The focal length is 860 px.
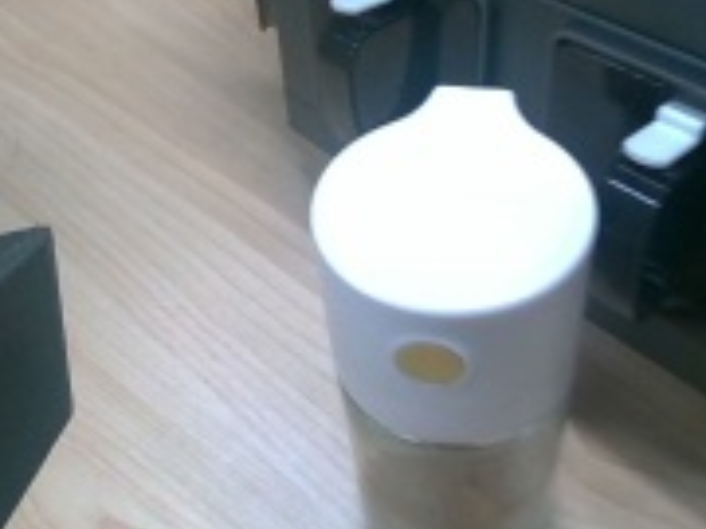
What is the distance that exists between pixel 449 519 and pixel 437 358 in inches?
3.11

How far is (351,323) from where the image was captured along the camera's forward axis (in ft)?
0.623

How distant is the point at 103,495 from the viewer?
1.008 feet

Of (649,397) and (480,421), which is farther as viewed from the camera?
(649,397)

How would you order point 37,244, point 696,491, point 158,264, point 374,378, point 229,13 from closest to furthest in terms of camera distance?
1. point 37,244
2. point 374,378
3. point 696,491
4. point 158,264
5. point 229,13

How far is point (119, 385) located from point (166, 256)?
0.219ft

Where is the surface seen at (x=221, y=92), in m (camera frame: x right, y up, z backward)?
(-0.070, 0.093, -0.457)

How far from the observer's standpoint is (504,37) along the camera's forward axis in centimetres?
26.2

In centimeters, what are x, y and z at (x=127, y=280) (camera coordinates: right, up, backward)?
(-9.7, -0.6, -37.4)

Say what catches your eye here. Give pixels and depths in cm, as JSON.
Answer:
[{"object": "white-capped spice jar", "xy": [456, 319], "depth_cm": 17.6}]

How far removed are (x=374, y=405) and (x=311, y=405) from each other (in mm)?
117

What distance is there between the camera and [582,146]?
10.14 inches

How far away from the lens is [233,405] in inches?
12.87

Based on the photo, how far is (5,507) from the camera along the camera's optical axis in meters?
0.084

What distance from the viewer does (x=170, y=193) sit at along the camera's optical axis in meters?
0.408

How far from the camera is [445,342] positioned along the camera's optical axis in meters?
0.181

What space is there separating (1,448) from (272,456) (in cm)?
23.4

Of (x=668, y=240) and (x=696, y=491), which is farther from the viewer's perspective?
(x=696, y=491)
